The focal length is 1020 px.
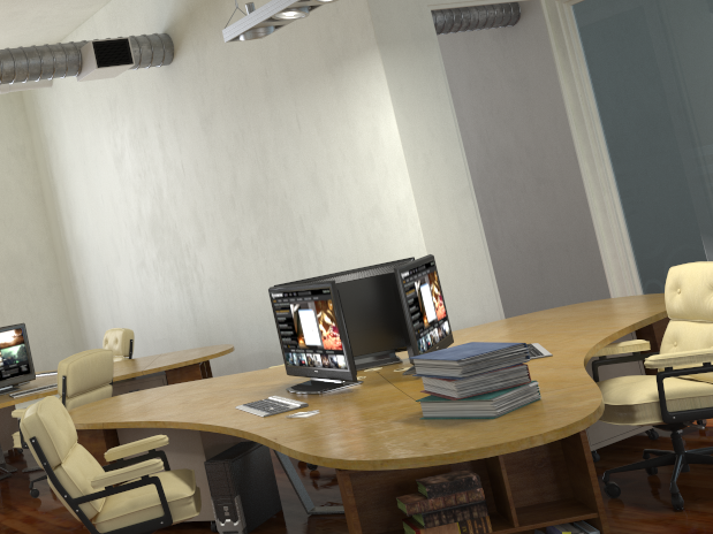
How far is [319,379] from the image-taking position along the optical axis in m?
5.61

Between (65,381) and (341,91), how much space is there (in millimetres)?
3031

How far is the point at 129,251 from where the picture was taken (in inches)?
443

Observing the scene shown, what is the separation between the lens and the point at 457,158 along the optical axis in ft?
25.8

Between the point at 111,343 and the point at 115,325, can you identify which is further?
the point at 115,325

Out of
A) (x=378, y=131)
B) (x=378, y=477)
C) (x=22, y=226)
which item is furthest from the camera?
(x=22, y=226)

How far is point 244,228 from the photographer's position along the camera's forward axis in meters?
9.34

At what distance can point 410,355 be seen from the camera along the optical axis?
17.3 ft

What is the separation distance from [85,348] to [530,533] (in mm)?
9503

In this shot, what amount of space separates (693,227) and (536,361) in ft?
11.5

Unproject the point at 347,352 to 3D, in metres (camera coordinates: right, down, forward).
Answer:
(-0.05, 0.42, 5.18)

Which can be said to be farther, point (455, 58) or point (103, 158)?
point (455, 58)

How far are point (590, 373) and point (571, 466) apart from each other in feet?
6.92

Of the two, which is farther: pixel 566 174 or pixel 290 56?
pixel 566 174

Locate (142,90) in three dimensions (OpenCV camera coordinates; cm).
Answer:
(-217, -183, 1034)

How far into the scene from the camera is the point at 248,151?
906 centimetres

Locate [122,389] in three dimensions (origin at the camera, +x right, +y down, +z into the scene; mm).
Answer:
(-1937, 1045, 8477)

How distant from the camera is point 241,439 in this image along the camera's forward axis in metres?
6.22

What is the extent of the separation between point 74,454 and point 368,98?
12.7 feet

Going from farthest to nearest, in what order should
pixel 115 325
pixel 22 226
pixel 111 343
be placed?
1. pixel 22 226
2. pixel 115 325
3. pixel 111 343

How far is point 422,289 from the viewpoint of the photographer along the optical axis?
5552 mm

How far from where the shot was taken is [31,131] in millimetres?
12887

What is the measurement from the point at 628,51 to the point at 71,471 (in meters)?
5.56
